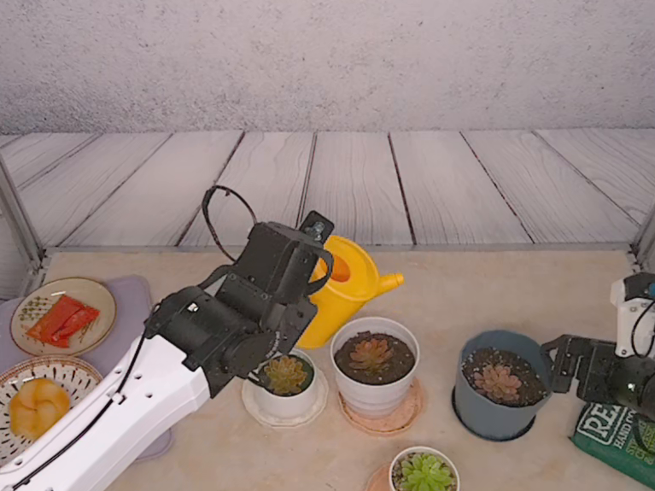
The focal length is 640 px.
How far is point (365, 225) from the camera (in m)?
1.232
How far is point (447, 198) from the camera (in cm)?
118.1
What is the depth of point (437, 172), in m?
1.143
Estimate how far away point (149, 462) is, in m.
0.947
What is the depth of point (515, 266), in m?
1.216
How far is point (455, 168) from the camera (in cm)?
113.3
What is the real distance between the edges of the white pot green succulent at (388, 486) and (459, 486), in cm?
9.3
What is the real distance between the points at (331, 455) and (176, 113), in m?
0.600
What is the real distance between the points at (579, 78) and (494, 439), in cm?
57.4
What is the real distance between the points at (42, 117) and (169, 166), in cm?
21.6
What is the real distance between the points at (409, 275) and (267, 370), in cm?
37.8
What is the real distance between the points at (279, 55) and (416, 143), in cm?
27.4
